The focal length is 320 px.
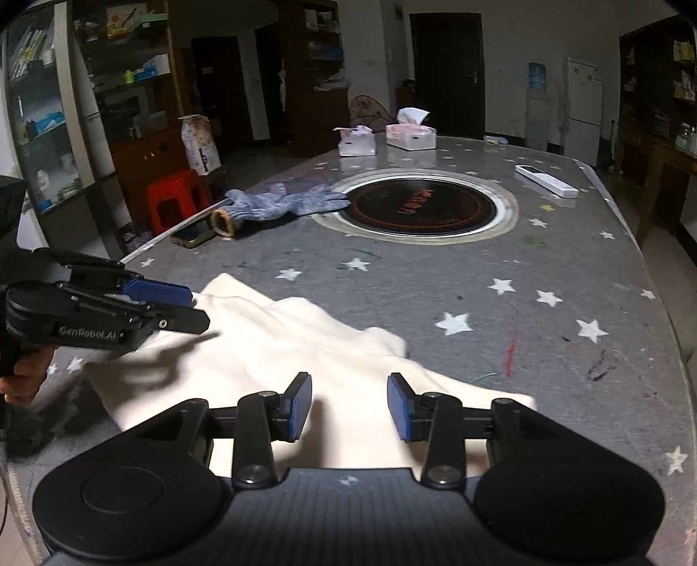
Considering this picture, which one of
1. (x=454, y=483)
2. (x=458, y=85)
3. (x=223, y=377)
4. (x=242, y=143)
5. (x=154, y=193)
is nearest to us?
(x=454, y=483)

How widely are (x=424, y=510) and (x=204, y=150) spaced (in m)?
2.407

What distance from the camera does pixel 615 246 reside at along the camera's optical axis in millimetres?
323

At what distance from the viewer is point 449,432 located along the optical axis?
0.072m

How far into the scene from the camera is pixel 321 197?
1.570 feet

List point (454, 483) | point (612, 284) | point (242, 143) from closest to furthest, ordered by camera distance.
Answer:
1. point (454, 483)
2. point (612, 284)
3. point (242, 143)

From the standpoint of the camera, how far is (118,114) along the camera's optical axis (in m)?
1.517

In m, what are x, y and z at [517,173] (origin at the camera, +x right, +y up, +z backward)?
(0.350, 0.264, -0.565)

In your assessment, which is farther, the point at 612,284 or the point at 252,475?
the point at 612,284

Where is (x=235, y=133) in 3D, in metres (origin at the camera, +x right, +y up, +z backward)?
(-1.692, 2.519, -4.197)

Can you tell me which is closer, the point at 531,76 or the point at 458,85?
the point at 531,76

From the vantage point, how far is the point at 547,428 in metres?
0.065

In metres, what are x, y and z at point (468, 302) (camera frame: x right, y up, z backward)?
(0.104, -0.001, -0.264)

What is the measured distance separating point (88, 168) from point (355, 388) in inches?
72.16

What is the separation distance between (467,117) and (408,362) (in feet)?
16.087

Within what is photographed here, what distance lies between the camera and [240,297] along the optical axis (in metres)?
0.268

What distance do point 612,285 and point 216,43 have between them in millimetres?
5332

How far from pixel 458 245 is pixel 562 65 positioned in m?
4.727

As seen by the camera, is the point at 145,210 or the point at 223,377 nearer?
the point at 223,377

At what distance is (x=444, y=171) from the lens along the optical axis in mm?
586

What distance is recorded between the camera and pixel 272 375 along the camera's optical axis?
0.190m

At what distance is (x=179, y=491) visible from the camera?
0.149 ft

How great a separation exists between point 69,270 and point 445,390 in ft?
0.878
